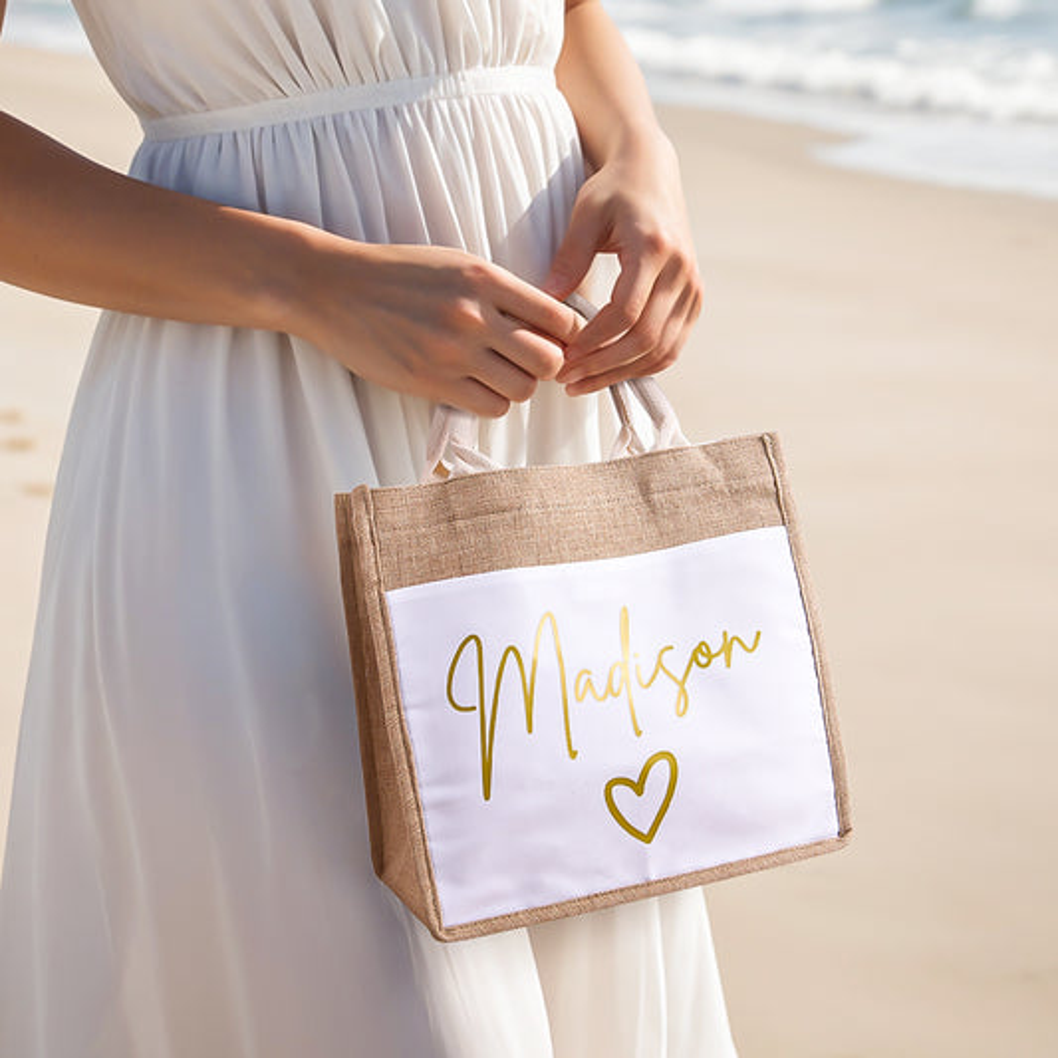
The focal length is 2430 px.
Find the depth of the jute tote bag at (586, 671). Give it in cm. 134.1 cm.
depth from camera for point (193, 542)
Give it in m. 1.381 m.
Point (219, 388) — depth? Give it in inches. 54.6 in.
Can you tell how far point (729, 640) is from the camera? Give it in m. 1.392 m.
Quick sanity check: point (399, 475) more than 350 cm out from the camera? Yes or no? No.
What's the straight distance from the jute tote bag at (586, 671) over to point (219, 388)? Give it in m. 0.266 m.
